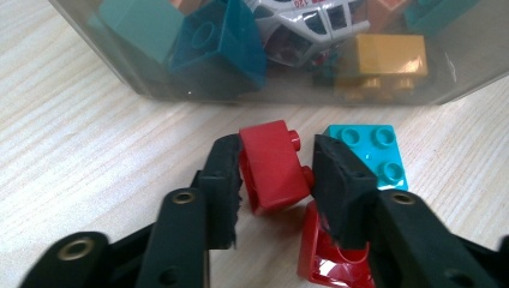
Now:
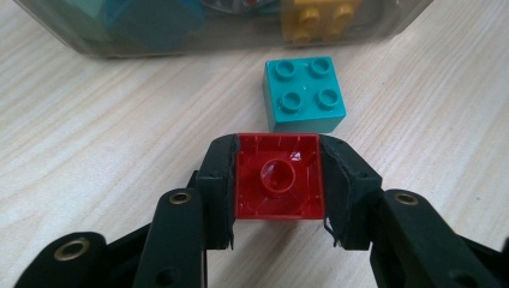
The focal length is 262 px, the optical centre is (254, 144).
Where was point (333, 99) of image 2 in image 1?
[396, 173]
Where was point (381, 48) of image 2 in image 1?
[432, 113]
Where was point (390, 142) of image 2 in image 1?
[442, 214]
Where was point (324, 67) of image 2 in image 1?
[388, 139]
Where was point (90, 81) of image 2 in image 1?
[144, 121]
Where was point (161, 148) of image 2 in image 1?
hidden
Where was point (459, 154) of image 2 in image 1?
out of view
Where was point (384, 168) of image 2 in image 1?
hidden
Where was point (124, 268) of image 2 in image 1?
on the gripper
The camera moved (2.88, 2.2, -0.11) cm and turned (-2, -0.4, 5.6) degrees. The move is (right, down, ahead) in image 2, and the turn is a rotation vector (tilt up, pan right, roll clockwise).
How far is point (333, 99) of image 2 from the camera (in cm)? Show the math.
In image 1: (396, 173)
Lens distortion: small
Corrected for the turn = (396, 173) rotated by (2, 0.4, -5.6) degrees = (400, 150)
Parallax in x = 400 - 333 = 67 px
Pixels from centre = 400 - 254 = 146 px
Depth = (focal length · move right - pixels from centre · move ahead) / parallax = (262 · 2.88 - 146 · (-0.11)) / 67 = (754.56 - (-16.06)) / 67 = 770.62 / 67 = 11.5 cm
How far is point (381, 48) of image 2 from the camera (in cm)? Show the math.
In image 1: (432, 113)
Lens distortion: small
Corrected for the turn = (432, 113) rotated by (2, 0.4, -5.6) degrees = (431, 86)
Parallax in x = 431 - 381 = 50 px
Pixels from centre = 431 - 254 = 177 px
Depth = (focal length · move right - pixels from centre · move ahead) / parallax = (262 · 2.88 - 177 · (-0.11)) / 50 = (754.56 - (-19.47)) / 50 = 774.03 / 50 = 15.5 cm
